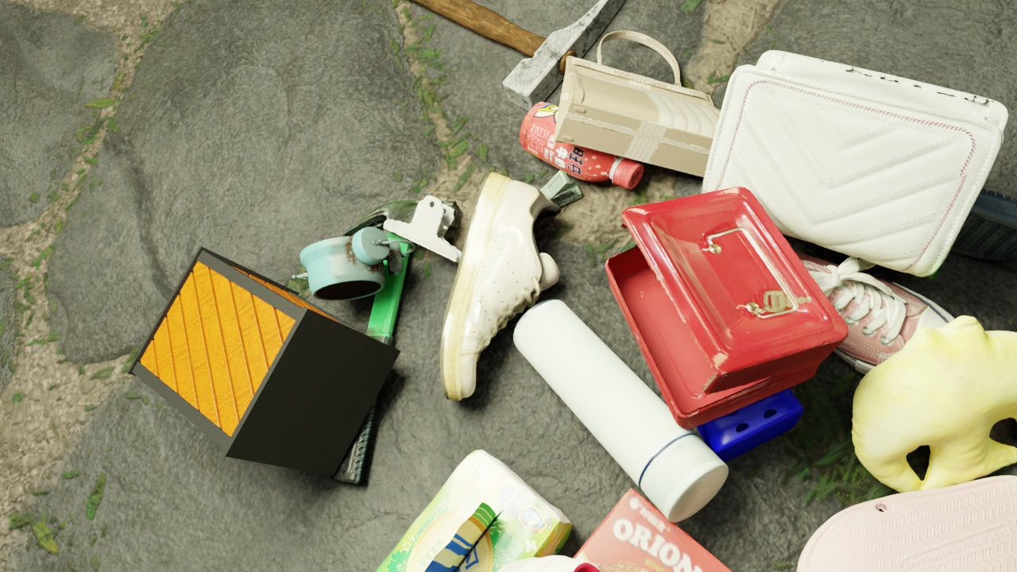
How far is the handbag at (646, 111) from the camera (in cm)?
78.2
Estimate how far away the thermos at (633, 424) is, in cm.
65.1
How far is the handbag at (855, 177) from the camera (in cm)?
59.3
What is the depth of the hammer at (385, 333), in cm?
78.6
